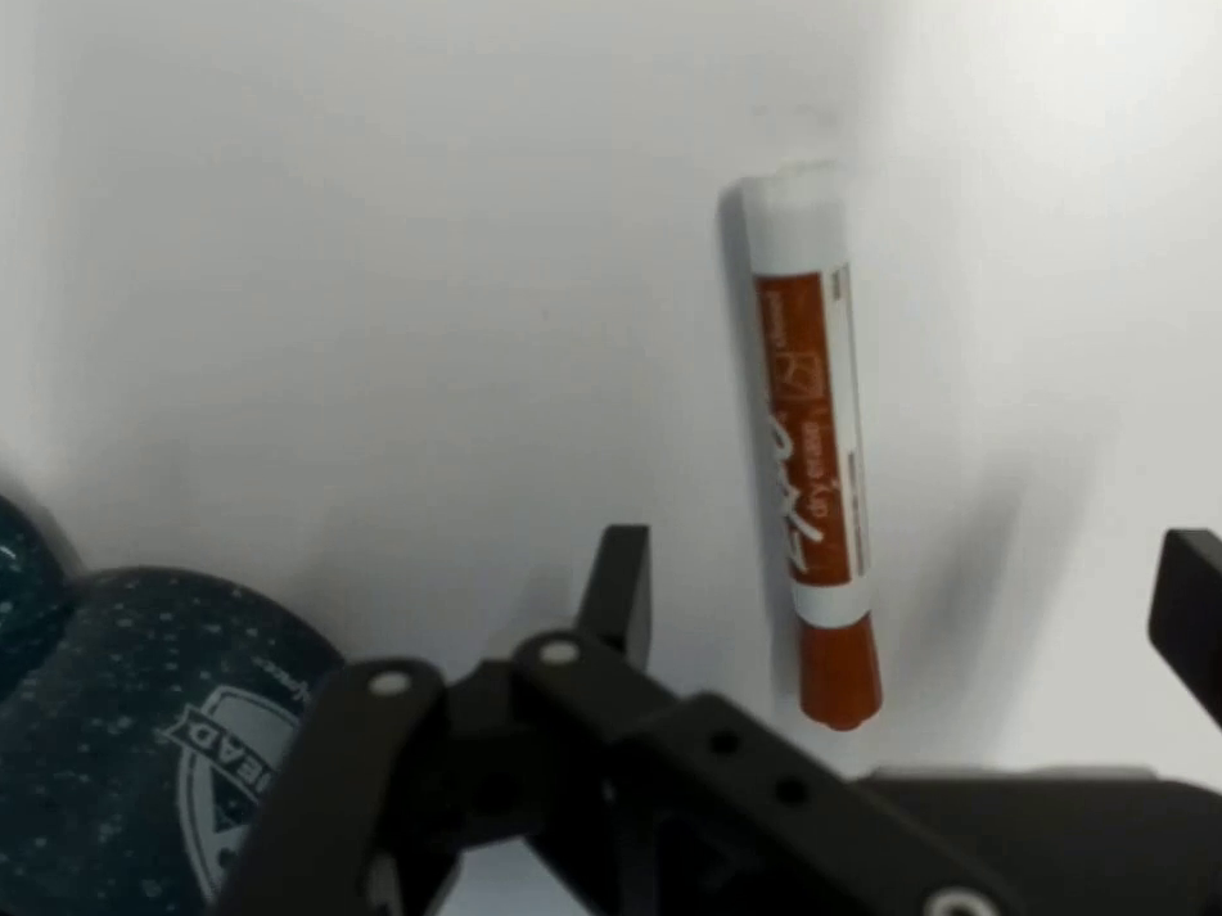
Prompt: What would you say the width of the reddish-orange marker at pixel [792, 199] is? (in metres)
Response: 0.017

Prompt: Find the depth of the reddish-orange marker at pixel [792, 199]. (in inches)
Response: 7.0

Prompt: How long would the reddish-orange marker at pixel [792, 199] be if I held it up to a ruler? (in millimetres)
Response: 121

